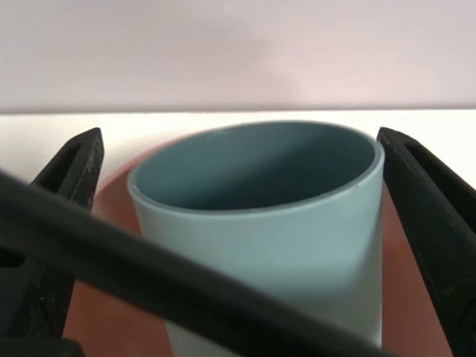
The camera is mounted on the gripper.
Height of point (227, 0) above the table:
3 in
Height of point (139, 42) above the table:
2 in
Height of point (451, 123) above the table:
0 in
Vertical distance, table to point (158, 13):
3 in
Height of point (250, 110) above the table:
0 in
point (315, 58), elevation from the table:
2 in
